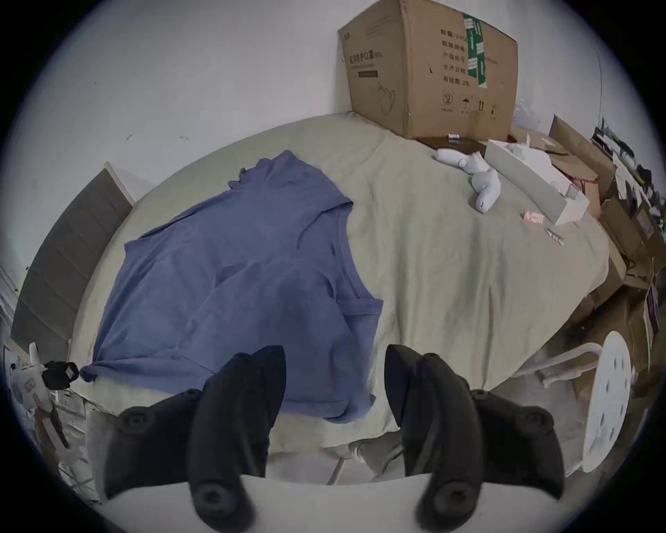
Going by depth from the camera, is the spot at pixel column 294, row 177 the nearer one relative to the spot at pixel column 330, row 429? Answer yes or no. no
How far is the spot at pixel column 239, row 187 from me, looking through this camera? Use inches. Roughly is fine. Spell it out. seventeen inches
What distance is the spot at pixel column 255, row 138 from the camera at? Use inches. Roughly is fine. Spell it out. thirty inches
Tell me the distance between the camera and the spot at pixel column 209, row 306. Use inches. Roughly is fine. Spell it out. nine inches
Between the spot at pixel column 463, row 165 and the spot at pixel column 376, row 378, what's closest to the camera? the spot at pixel column 376, row 378
